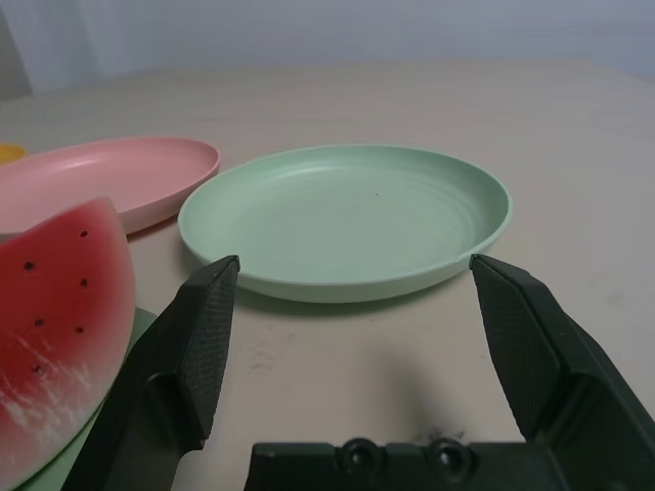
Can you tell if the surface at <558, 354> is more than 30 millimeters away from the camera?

Yes.

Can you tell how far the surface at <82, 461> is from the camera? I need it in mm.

64 millimeters.

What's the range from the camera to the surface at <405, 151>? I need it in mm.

298 millimeters.

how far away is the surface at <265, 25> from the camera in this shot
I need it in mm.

759 millimeters.

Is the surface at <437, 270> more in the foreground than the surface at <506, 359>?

No.

